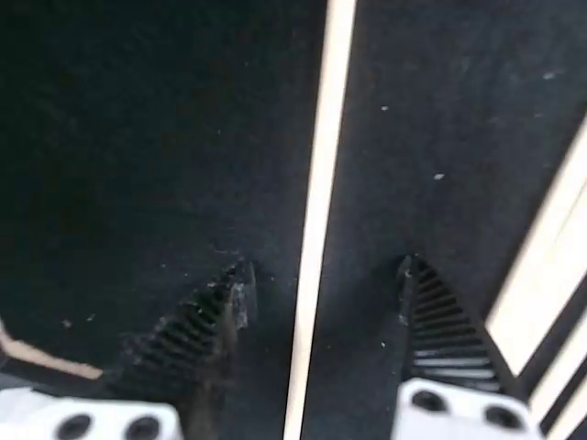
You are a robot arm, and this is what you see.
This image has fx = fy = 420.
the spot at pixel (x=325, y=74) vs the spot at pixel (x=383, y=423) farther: spot at pixel (x=383, y=423)
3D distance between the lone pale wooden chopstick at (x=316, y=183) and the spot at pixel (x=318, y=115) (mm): 19
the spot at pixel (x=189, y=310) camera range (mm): 103
